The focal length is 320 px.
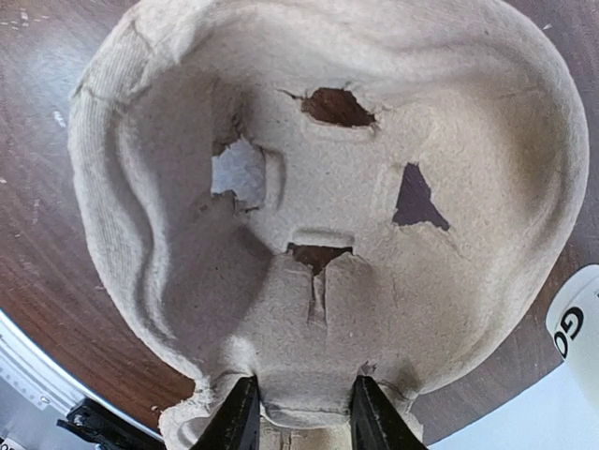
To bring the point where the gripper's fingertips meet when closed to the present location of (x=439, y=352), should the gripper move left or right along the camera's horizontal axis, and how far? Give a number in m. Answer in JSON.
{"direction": "right", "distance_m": 0.037}

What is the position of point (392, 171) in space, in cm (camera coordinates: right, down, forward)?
(2.6, -1.5, 9.1)

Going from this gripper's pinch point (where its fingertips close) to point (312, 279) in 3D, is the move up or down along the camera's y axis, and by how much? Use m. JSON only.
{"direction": "up", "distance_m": 0.036}

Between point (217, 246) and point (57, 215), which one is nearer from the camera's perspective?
point (217, 246)

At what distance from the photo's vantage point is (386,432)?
0.061 metres

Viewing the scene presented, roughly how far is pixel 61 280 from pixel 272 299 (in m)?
0.148

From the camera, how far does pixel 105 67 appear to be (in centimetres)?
4.2

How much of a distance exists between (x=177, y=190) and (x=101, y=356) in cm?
18.8

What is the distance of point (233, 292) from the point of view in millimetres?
93

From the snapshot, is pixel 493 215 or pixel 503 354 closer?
pixel 493 215

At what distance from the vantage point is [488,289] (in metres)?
0.070

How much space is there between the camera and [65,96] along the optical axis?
0.110 metres

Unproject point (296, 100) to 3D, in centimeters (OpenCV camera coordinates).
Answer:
(-0.2, -3.3, 8.1)

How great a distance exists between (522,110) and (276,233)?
0.081 metres

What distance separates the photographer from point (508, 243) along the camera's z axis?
63mm

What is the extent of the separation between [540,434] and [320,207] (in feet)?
1.038

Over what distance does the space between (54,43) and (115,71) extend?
4.55 inches

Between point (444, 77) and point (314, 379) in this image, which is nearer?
point (444, 77)

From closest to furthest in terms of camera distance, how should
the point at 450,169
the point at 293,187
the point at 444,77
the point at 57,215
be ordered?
the point at 444,77 < the point at 450,169 < the point at 293,187 < the point at 57,215

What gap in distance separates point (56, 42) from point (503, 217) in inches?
7.24

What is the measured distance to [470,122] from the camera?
0.210 ft

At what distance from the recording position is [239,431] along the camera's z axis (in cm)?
6.2

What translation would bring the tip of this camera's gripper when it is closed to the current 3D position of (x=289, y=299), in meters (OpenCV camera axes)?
(-0.006, -0.031, 0.005)

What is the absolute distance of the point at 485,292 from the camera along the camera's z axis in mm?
70

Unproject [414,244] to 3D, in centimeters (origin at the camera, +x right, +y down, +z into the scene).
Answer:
(3.5, 0.7, 9.7)

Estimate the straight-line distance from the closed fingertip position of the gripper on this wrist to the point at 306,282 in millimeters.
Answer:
37

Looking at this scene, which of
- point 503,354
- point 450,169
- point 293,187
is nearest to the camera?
point 450,169
